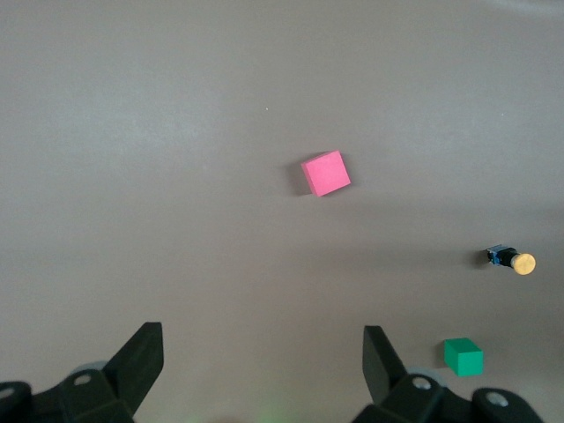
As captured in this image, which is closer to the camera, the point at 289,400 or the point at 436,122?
the point at 436,122

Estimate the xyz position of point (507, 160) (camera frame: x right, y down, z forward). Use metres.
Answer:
(0.421, -0.103, 0.641)

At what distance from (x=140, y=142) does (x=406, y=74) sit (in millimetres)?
484

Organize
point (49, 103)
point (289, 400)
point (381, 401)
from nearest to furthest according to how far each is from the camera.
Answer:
1. point (381, 401)
2. point (49, 103)
3. point (289, 400)

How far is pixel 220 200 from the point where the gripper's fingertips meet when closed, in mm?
473

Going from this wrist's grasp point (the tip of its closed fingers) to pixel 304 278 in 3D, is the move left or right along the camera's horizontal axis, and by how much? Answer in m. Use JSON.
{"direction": "right", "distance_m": 0.048}

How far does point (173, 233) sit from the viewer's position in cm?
62.0

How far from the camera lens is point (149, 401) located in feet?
2.195

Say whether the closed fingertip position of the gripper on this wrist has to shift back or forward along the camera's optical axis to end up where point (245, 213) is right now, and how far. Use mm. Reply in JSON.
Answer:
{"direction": "forward", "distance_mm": 459}

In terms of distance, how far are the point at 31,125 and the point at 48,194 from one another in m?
0.118

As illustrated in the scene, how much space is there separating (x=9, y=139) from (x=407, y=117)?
0.694m

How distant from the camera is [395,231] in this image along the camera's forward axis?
0.648 m

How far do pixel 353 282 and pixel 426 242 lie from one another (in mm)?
160

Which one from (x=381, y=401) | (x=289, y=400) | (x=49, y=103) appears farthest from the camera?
(x=289, y=400)

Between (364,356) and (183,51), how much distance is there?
572 millimetres

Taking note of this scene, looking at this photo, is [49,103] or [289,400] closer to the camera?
[49,103]

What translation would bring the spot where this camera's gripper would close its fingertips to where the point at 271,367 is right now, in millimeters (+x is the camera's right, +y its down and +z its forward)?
(-15, 240, 510)

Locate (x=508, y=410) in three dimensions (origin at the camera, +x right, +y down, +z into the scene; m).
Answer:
(0.060, 0.052, 0.091)

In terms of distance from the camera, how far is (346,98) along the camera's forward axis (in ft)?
1.980

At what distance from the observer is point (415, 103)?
0.613 metres

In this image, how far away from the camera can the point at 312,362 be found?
67.9 cm

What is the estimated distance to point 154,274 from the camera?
24.81 inches

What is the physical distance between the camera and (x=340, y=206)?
633mm

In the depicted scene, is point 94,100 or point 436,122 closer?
point 94,100

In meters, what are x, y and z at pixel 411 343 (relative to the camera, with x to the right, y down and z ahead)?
(0.255, 0.259, 0.687)

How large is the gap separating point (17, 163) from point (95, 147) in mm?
136

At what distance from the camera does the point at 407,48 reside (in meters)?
0.597
